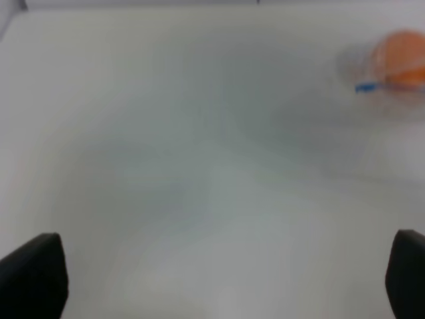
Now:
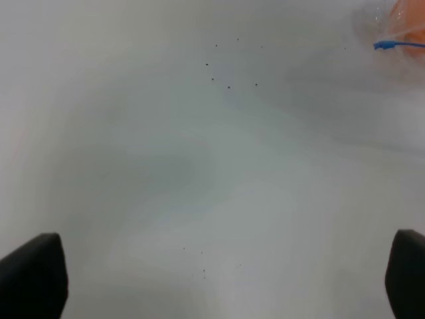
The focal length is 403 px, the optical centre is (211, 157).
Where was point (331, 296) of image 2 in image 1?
out of view
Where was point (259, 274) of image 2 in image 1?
out of view
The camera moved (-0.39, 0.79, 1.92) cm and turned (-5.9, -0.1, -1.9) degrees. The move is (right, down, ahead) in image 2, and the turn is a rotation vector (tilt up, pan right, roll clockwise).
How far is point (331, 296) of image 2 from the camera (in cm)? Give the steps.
In image 1: out of view, so can't triangulate
Estimated depth ~ 36.3 cm
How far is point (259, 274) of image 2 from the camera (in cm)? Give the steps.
In image 1: out of view, so can't triangulate
Estimated depth ~ 37.0 cm
